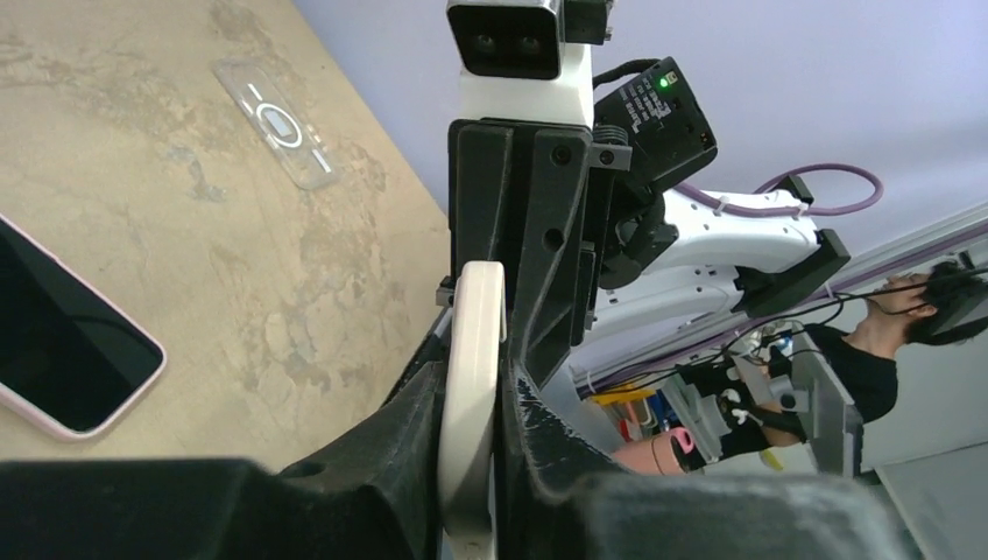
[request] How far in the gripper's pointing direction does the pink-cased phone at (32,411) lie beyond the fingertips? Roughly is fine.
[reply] 5 cm
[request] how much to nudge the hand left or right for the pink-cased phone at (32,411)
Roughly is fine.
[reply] 24 cm to the left
